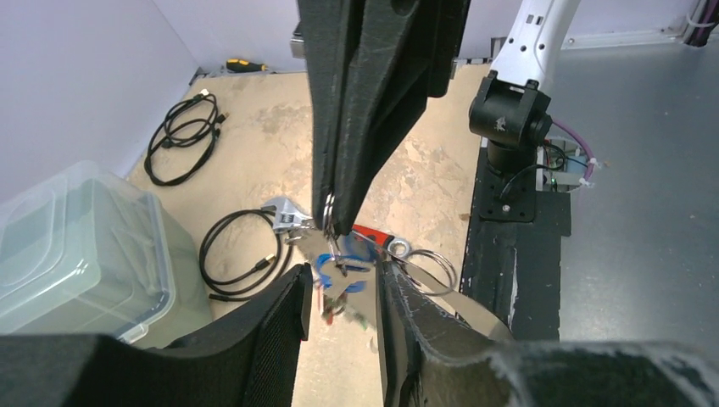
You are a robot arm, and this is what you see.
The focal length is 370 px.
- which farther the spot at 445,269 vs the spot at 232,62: the spot at 232,62
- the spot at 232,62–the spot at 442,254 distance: 72.6 cm
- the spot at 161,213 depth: 52.3 cm
